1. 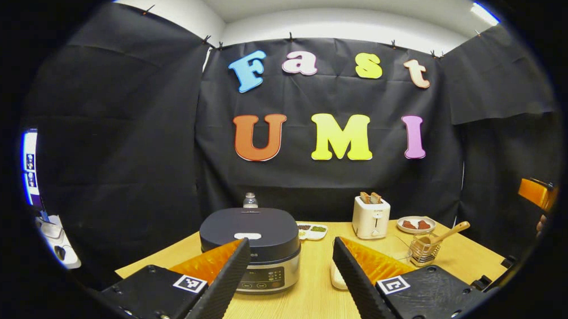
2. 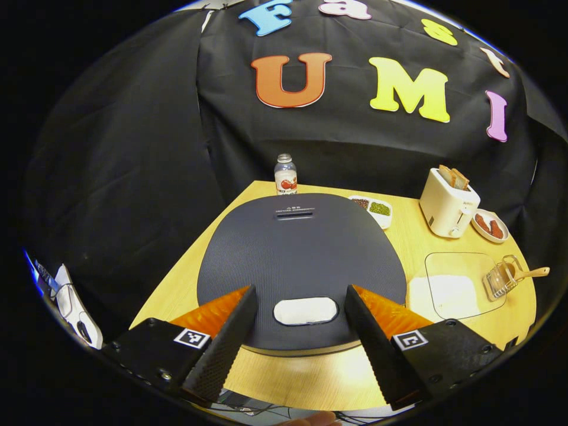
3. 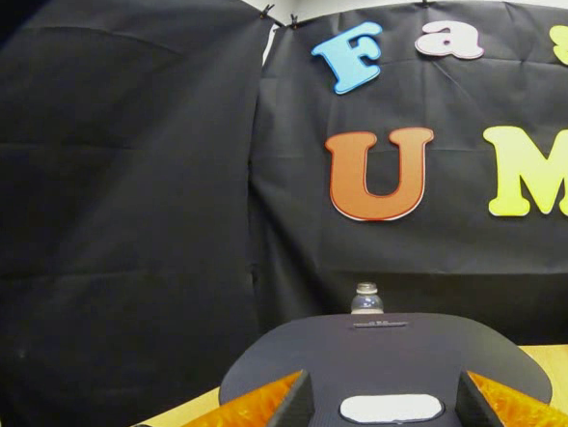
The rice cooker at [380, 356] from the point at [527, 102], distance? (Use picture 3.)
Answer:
87.0 centimeters.
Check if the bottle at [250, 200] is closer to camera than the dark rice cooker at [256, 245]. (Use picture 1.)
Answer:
No.
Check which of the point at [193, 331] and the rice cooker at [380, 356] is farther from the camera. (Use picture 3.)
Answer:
The point at [193, 331].
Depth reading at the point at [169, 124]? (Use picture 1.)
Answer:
85.5 centimeters.
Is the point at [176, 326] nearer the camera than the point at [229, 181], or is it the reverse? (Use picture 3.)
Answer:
The point at [176, 326].
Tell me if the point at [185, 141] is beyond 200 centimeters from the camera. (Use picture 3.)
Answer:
No.
